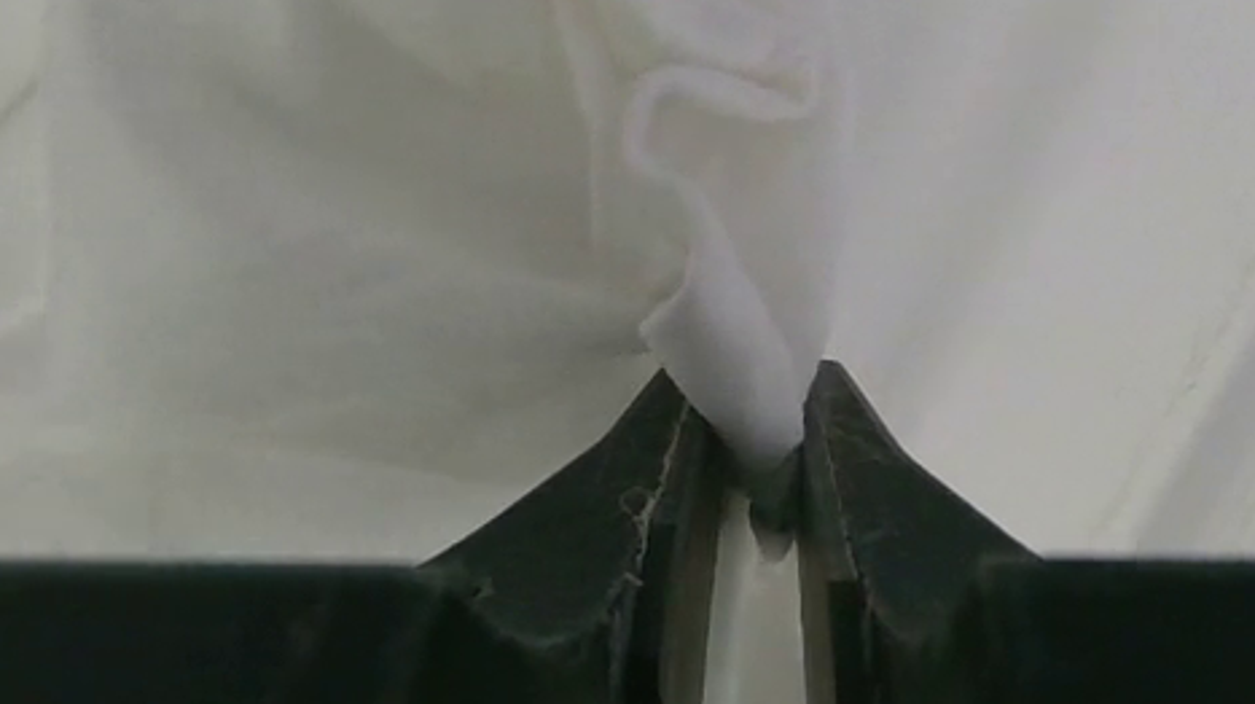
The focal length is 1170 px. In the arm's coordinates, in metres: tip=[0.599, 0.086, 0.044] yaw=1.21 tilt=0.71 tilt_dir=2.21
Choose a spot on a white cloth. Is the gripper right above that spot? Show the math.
White cloth: pixel (708, 135)
Spot straight below the gripper: (697, 321)
Offset right in the picture ~ 0.000 m
Offset up in the picture ~ 0.029 m
Picture right, in the arm's axes = (cos(yaw), sin(yaw)) = (cos(1.21), sin(1.21)) = (0.353, 0.936)
Picture up, in the arm's axes = (-sin(yaw), cos(yaw)) = (-0.936, 0.353)
Move = offset right * picture right + offset up * picture up = 0.000 * (0.353, 0.936) + 0.029 * (-0.936, 0.353) = (-0.027, 0.010) m
New position = tip + move = (0.599, 0.086) + (-0.027, 0.010) = (0.572, 0.096) m
Length of the move = sqrt((-0.027)**2 + 0.010**2) = 0.029 m
Lined up (within 0.02 m)? 0.029 >= 0.02, so no
